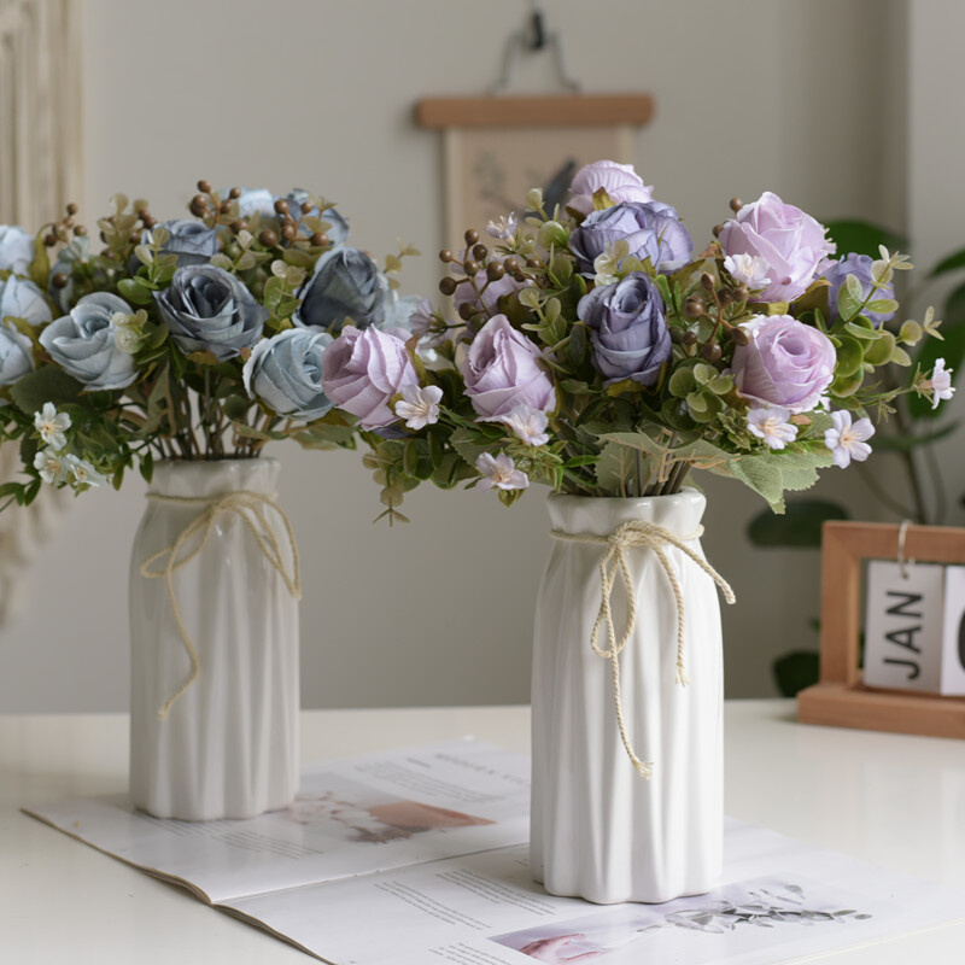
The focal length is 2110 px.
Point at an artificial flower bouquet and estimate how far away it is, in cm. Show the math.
Location: (636, 354)
Endpoints: (322, 382), (935, 325)
Apparent size = √((935 − 322)² + (382 − 325)²) = 616 px
True size ≈ 28.4 cm
Depth = focal length × true size / apparent size = 2110 × 28.4 / 616 = 97.3 cm
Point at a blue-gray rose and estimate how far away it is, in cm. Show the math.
Location: (636, 232)
Endpoints: (569, 237), (689, 235)
Apparent size = √((689 − 569)² + (237 − 235)²) = 120 px
True size ≈ 5.6 cm
Depth = focal length × true size / apparent size = 2110 × 5.6 / 120 = 98.5 cm
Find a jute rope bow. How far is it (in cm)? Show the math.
Location: (607, 582)
Endpoints: (636, 770), (641, 524)
Apparent size = √((641 − 636)² + (770 − 524)²) = 246 px
True size ≈ 11.8 cm
Depth = focal length × true size / apparent size = 2110 × 11.8 / 246 = 101.2 cm
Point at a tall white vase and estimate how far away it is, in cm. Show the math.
Location: (661, 714)
Endpoints: (625, 501), (629, 899)
Apparent size = √((629 − 625)² + (899 − 501)²) = 398 px
True size ≈ 19.2 cm
Depth = focal length × true size / apparent size = 2110 × 19.2 / 398 = 101.8 cm
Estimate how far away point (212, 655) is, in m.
1.154
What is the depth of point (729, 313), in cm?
95.1
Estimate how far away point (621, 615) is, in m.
1.010
